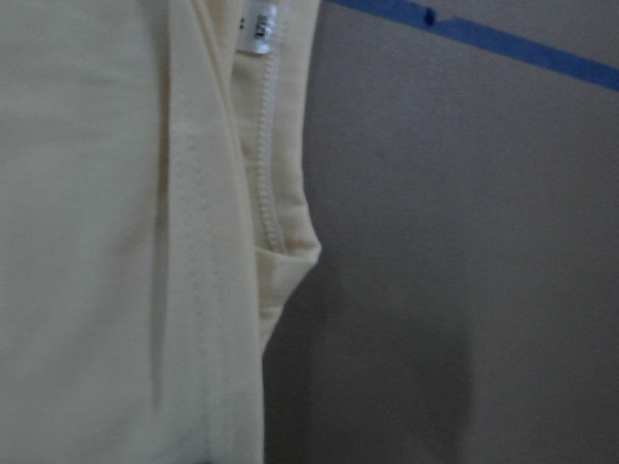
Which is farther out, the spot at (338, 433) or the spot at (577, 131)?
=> the spot at (577, 131)
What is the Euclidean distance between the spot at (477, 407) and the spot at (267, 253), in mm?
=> ~96 millimeters
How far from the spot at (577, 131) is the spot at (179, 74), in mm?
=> ~159 millimeters
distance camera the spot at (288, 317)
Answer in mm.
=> ~157 millimeters
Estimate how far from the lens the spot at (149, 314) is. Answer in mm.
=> ~145 millimeters
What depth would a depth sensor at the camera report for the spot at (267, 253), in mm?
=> ~151 millimeters
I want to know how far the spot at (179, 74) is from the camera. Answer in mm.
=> ~151 millimeters
